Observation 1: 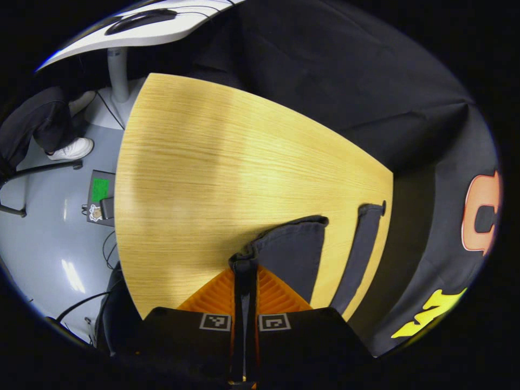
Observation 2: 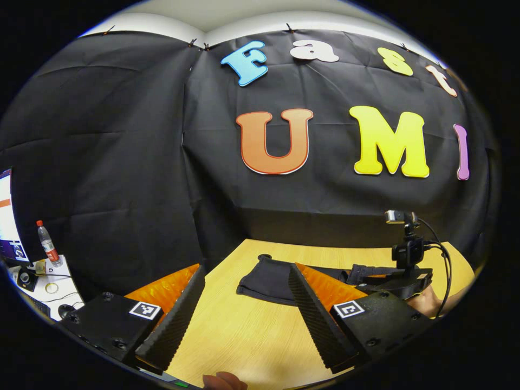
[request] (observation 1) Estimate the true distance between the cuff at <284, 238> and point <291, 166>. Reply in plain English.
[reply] roughly 4 in
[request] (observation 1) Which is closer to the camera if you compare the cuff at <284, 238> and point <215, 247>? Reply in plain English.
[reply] Pretty sure it's point <215, 247>.
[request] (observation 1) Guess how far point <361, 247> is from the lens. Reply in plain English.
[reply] Maybe 14 in.
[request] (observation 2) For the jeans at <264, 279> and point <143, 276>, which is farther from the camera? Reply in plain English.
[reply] That would be point <143, 276>.
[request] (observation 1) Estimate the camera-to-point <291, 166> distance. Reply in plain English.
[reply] Point <291, 166> sits about 8 in away.
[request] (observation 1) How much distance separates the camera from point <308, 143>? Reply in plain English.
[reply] That's 9 in.
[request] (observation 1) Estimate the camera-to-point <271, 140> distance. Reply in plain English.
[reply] Estimated at 7 in.
